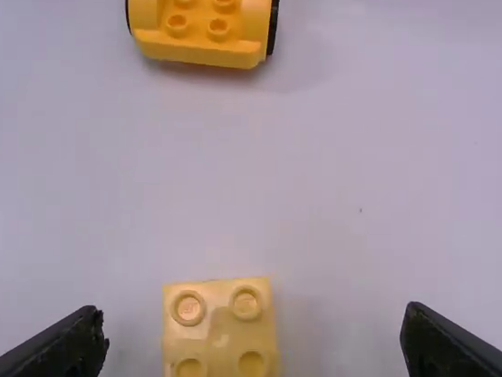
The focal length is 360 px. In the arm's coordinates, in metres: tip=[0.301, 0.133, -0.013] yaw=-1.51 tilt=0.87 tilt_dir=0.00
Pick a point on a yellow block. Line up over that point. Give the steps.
Yellow block: pixel (207, 18)
Going straight down, the gripper lands at: (252, 325)
Offset right in the image ≈ -0.016 m
Offset up in the image ≈ 0.114 m
Image right, in the arm's axes = (cos(yaw), sin(yaw)) = (cos(-1.51), sin(-1.51)) = (0.061, -0.998)
Image up, in the arm's axes = (-sin(yaw), cos(yaw)) = (0.998, 0.061)
Move = offset right · image right + offset up · image up = -0.016 · (0.061, -0.998) + 0.114 · (0.998, 0.061) = (0.113, 0.023) m
Goal = tip + move = (0.301, 0.133) + (0.113, 0.023) = (0.414, 0.156) m
Distance to move = √(0.113² + 0.023²) = 0.115 m
Already lined up (within 0.02 m)? 0.115 ≥ 0.02, so no
